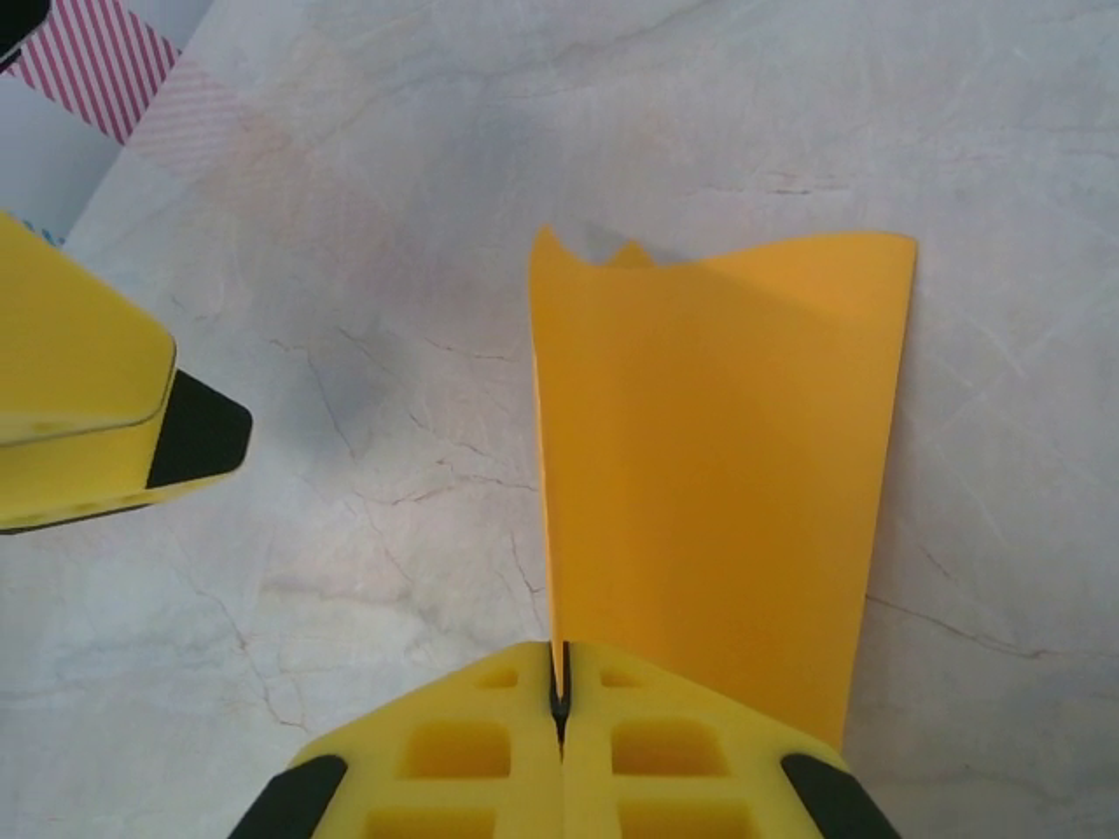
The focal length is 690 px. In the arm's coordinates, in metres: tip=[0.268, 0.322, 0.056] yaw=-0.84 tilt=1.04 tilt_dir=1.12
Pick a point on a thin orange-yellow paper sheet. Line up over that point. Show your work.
Thin orange-yellow paper sheet: pixel (717, 392)
Going straight down, the gripper lands at: (696, 704)
Gap right in the picture ≈ 0.015 m
Gap up in the picture ≈ 0.058 m
Picture right, in the arm's axes = (cos(yaw), sin(yaw)) = (cos(-0.84), sin(-0.84)) = (0.667, -0.745)
Picture up, in the arm's axes = (-sin(yaw), cos(yaw)) = (0.745, 0.667)
Move = gap right · picture right + gap up · picture up = 0.015 · (0.667, -0.745) + 0.058 · (0.745, 0.667) = (0.053, 0.028) m
Target = tip + move = (0.268, 0.322) + (0.053, 0.028) = (0.321, 0.350) m
Distance to move = √(0.053² + 0.028²) = 0.060 m
Lined up already (within 0.02 m)? 0.060 ≥ 0.02, so no
